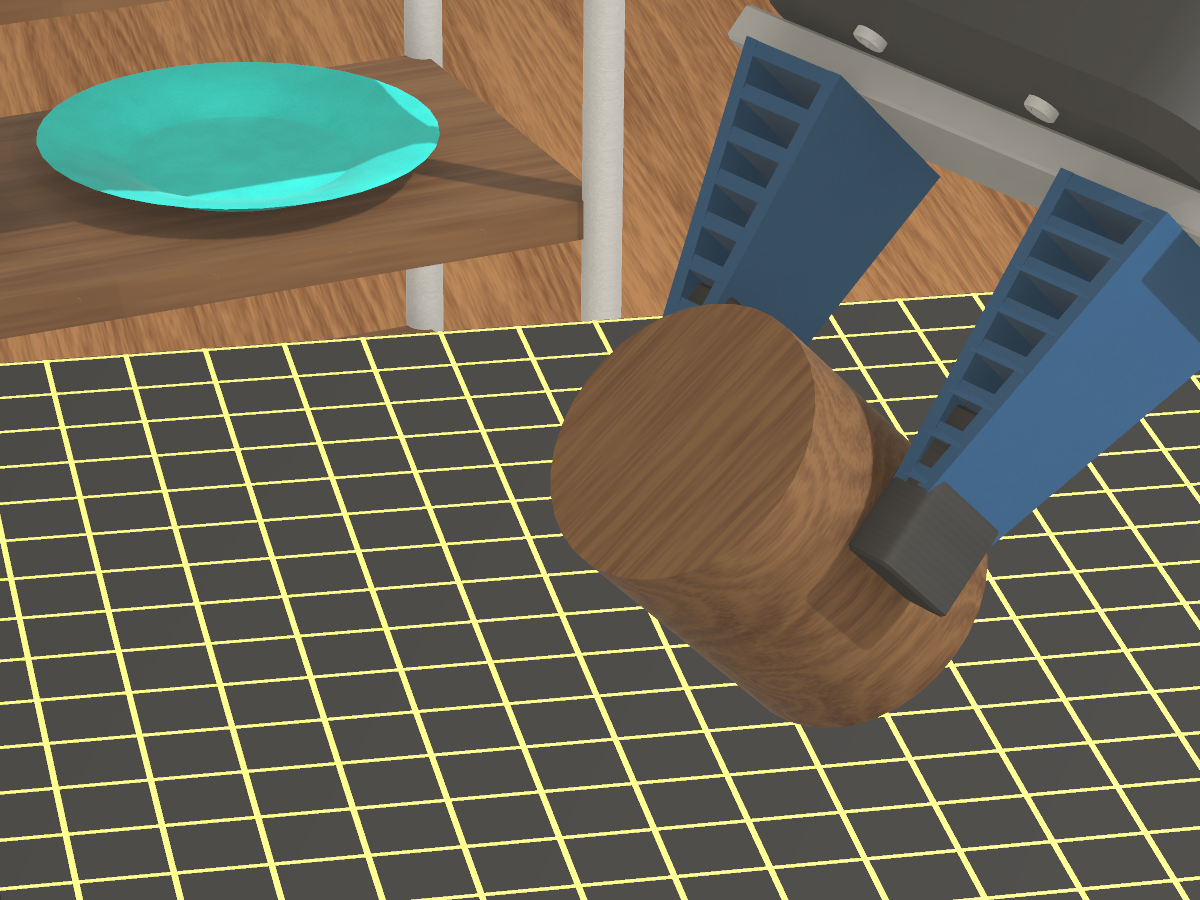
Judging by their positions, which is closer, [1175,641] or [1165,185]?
[1165,185]

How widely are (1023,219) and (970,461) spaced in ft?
8.594

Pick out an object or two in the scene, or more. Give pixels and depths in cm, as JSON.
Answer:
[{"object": "cylinder", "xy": [749, 514], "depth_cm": 66.9}]

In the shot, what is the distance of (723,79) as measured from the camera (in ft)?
11.516

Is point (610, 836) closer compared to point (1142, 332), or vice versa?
point (1142, 332)

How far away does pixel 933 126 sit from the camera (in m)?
0.705

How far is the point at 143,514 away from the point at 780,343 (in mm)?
311

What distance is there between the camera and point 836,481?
2.214ft

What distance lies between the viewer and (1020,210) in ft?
10.810

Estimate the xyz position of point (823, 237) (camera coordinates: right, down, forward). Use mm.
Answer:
(32, -31, 720)

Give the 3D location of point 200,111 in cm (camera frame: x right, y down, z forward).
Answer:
(-18.0, -15.2, 224.0)

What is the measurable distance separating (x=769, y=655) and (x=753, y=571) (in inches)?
0.83

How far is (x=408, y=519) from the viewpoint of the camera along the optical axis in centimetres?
96.8

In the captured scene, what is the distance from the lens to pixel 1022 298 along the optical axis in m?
0.681

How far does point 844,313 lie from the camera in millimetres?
1061

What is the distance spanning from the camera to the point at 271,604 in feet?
3.065

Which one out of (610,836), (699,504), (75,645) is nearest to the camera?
(699,504)

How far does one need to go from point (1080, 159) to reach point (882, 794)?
0.691 feet
